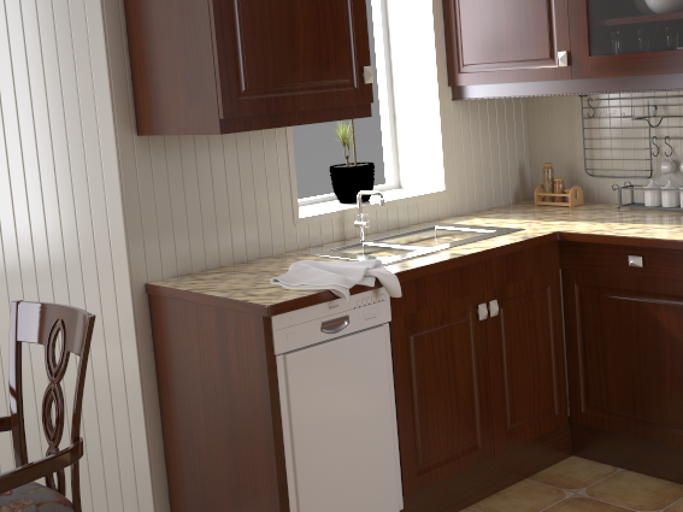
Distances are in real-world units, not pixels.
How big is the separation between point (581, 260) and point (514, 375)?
444 mm

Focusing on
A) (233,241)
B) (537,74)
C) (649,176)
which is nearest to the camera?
(233,241)

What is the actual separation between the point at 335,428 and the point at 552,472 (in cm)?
100

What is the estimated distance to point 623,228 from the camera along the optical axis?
3493 millimetres

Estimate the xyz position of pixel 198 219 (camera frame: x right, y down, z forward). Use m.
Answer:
(-0.45, -0.11, 3.35)

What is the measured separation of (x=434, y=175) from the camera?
4.08 meters

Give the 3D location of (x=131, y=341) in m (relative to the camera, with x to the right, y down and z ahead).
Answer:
(-0.63, 0.25, 3.24)

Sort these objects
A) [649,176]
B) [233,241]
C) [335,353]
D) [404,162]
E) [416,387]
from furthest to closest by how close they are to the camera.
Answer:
1. [404,162]
2. [649,176]
3. [233,241]
4. [416,387]
5. [335,353]

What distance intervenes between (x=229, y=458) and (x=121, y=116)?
1.04m

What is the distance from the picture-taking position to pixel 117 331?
10.7ft

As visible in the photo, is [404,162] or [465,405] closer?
[465,405]

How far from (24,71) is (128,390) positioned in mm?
1006

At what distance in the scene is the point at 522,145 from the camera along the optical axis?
434 cm

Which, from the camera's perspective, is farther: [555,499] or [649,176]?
[649,176]

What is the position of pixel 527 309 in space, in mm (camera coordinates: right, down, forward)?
(613, 174, 3515)

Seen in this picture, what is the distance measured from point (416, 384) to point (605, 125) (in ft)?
4.81

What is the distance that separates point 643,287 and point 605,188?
2.70 feet

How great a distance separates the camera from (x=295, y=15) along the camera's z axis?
117 inches

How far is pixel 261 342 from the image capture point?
2.83m

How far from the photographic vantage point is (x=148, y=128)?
3126 mm

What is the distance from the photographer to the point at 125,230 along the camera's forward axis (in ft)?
10.5

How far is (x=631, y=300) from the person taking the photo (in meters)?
3.42

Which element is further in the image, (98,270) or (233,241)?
(233,241)
